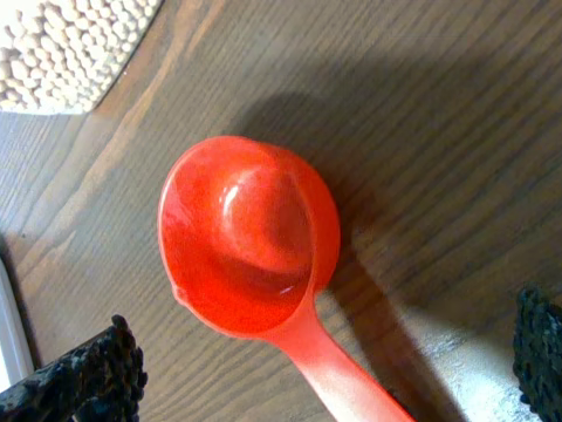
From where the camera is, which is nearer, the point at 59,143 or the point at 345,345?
the point at 345,345

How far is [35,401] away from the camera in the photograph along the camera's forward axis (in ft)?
0.231

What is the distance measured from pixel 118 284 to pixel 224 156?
0.130 m

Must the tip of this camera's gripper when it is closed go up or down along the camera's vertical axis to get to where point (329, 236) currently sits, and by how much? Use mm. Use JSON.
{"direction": "up", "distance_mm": 26}

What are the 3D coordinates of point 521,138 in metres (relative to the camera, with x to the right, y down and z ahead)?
(0.068, -0.020, 0.100)

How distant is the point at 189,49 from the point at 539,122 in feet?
0.512

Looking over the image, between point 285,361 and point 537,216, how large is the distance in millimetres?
105

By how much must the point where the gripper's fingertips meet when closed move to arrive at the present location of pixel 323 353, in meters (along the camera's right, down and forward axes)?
(0.005, 0.008, 0.018)

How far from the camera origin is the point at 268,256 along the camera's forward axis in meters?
0.147

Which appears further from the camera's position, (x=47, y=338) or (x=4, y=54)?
(x=47, y=338)

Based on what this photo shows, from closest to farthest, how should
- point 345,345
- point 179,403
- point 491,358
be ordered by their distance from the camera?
point 491,358 < point 345,345 < point 179,403

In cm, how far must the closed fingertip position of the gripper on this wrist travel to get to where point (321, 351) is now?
2.0

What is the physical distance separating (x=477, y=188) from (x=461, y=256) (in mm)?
21

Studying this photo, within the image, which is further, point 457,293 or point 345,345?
point 345,345

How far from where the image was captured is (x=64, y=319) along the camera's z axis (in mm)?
264

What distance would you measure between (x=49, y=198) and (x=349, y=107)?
9.30 inches

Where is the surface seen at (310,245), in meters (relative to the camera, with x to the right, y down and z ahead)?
(0.011, 0.013, 0.138)

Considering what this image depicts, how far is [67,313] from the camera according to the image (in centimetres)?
26.2

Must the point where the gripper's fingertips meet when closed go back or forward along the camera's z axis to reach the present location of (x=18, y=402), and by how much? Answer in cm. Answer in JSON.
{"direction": "back", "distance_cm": 2.7}

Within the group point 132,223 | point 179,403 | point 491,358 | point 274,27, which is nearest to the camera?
point 491,358

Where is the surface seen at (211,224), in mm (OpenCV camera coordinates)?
(-27, 5, 152)

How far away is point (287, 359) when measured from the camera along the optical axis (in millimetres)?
151

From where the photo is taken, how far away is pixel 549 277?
9.6 cm

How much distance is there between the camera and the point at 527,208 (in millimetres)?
99

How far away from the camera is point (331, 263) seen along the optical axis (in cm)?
12.8

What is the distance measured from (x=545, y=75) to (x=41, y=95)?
0.222 m

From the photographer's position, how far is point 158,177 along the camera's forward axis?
0.663ft
